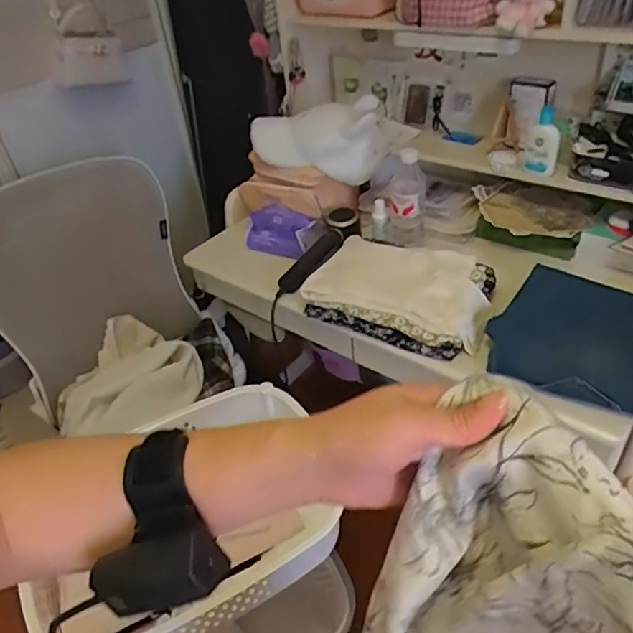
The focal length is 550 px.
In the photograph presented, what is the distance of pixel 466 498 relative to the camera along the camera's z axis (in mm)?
274

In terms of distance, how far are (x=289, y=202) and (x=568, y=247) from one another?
58.8 cm

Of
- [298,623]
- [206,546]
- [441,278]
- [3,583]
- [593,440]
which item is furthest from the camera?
[298,623]

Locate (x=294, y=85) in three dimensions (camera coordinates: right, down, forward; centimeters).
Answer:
(-4.9, -51.7, 122.5)

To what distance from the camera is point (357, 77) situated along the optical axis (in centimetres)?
127.4

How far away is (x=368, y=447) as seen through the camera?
0.886ft

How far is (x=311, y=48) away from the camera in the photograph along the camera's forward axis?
116.7 cm

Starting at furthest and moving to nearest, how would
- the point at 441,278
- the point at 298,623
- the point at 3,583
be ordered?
the point at 298,623 > the point at 441,278 > the point at 3,583

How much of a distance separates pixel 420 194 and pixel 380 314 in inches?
9.86

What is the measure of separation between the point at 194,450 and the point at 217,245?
96.4 centimetres

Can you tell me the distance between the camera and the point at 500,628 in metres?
0.28

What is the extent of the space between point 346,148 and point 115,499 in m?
0.95

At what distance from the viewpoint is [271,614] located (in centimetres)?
112.1

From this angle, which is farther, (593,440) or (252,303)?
(252,303)

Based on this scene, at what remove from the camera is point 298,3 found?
1066mm

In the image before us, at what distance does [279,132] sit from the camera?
1165 mm

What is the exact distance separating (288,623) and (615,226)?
101.3 centimetres

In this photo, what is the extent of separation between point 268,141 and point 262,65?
0.18 m

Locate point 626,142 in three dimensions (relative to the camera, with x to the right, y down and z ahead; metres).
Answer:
(0.529, -0.297, 0.931)

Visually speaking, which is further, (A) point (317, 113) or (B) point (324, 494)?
(A) point (317, 113)

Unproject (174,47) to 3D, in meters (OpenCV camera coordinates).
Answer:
(-0.351, -0.662, 1.347)

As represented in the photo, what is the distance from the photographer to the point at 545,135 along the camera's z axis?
96.6cm

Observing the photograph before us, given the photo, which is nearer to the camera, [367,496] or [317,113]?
[367,496]
